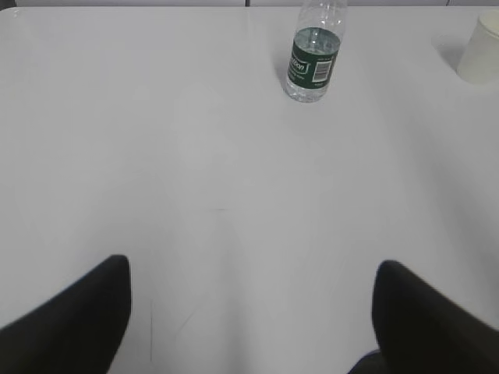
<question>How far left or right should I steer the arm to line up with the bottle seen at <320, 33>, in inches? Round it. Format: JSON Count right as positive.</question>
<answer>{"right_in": 3}</answer>
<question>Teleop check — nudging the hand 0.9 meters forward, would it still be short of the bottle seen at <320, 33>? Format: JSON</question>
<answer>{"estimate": false}</answer>
